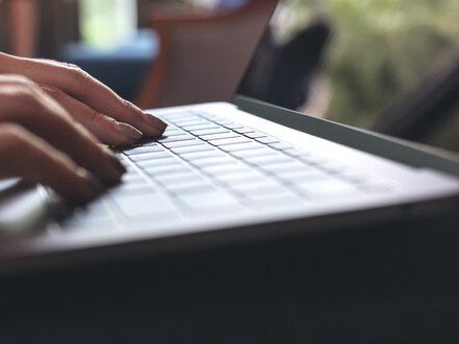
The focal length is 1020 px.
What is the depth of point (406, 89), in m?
0.447
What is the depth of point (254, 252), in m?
0.322
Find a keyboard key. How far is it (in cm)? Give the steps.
Pixel: (207, 200)
Edges: (177, 198), (238, 203)
Size in pixels = √((238 - 177)² + (203 - 198)²) = 61 px
Real size ≈ 2.0 cm
Depth = focal length × real size / size in pixels = 1020 × 2.0 / 61 = 33.4 cm
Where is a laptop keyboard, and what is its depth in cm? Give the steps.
Pixel: (216, 173)
Edges: (76, 212), (361, 175)
Size in pixels = √((361 - 76)² + (212 - 175)²) = 287 px
Real size ≈ 10.4 cm
Depth = focal length × real size / size in pixels = 1020 × 10.4 / 287 = 37.0 cm
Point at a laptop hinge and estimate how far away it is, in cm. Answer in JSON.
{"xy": [369, 141], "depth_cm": 42.4}
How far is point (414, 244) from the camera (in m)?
0.352
